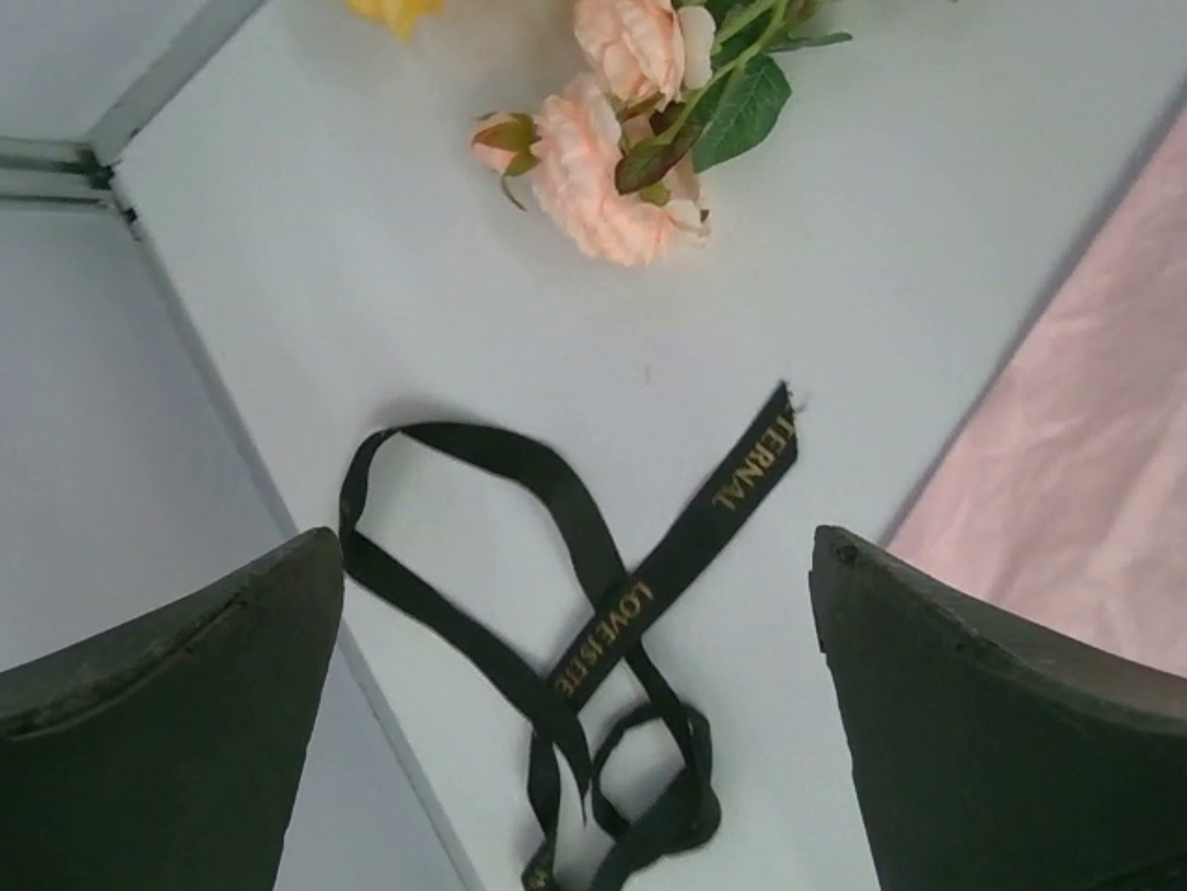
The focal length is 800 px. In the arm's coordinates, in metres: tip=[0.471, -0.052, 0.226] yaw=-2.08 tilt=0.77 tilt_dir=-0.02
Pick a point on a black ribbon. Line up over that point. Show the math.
Black ribbon: pixel (635, 594)
Spot straight below the gripper: (784, 393)
Error right in the image ≈ -0.065 m
Error up in the image ≈ -0.099 m
Image right, in the arm's axes = (cos(yaw), sin(yaw)) = (cos(-2.08), sin(-2.08)) = (-0.487, -0.873)
Image up, in the arm's axes = (-sin(yaw), cos(yaw)) = (0.873, -0.487)
Move = error right × image right + error up × image up = -0.065 × (-0.487, -0.873) + (-0.099) × (0.873, -0.487) = (-0.055, 0.105) m
Goal = tip + move = (0.471, -0.052) + (-0.055, 0.105) = (0.416, 0.053) m
Length of the move = √((-0.055)² + 0.105²) = 0.119 m
Lined up to begin with (within 0.02 m)? 0.119 ≥ 0.02, so no
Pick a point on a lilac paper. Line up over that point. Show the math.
Lilac paper: pixel (1137, 509)
Spot straight below the gripper: (784, 393)
Error right in the image ≈ 0.131 m
Error up in the image ≈ -0.036 m
Image right, in the arm's axes = (cos(yaw), sin(yaw)) = (cos(-2.08), sin(-2.08)) = (-0.487, -0.873)
Image up, in the arm's axes = (-sin(yaw), cos(yaw)) = (0.873, -0.487)
Move = error right × image right + error up × image up = 0.131 × (-0.487, -0.873) + (-0.036) × (0.873, -0.487) = (-0.095, -0.097) m
Goal = tip + move = (0.471, -0.052) + (-0.095, -0.097) = (0.376, -0.149) m
Length of the move = √((-0.095)² + (-0.097)²) = 0.136 m
Lined up to begin with (within 0.02 m)? 0.136 ≥ 0.02, so no
